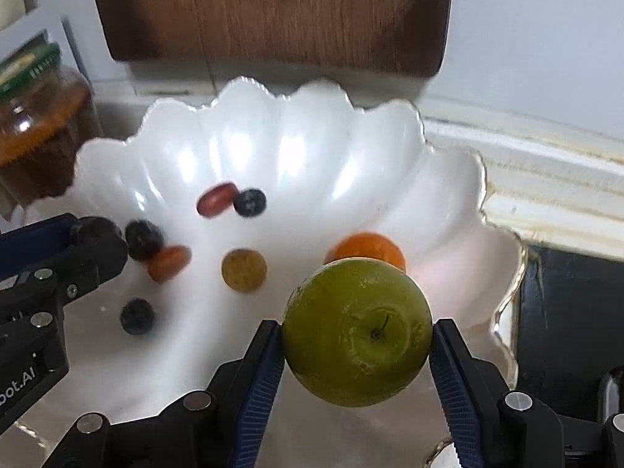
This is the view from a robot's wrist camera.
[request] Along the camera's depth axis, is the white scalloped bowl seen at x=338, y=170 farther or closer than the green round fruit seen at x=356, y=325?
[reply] Farther.
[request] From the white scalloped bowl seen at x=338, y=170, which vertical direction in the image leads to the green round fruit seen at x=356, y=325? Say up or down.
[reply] Down.
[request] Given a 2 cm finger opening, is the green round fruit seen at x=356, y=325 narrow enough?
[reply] No.
